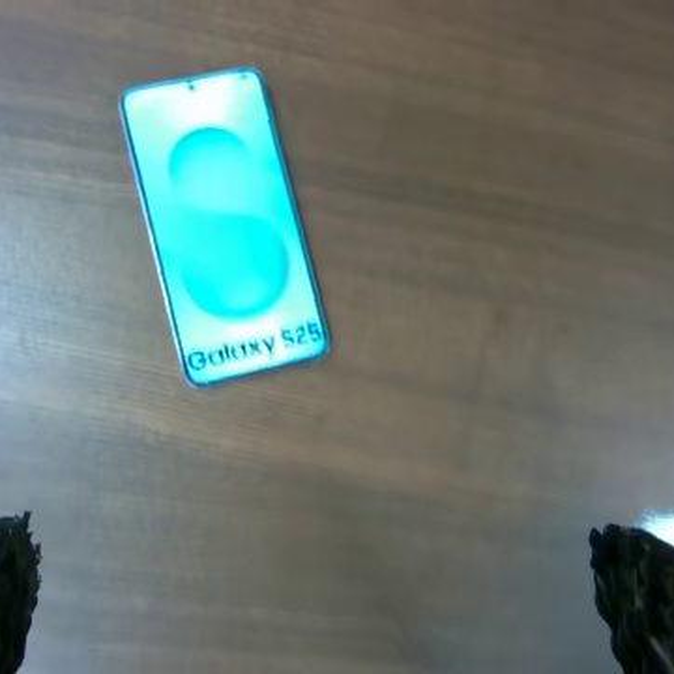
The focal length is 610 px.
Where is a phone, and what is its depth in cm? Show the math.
Position in the image: (212, 180)
Endpoints: (187, 77), (260, 369)
Apparent size = √((260 - 187)² + (369 - 77)²) = 301 px
True size ≈ 14.5 cm
Distance = focal length · true size / apparent size = 610 · 14.5 / 301 = 29.4 cm
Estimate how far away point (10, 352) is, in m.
0.278
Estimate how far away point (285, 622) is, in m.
0.287
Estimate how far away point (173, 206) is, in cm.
28.6
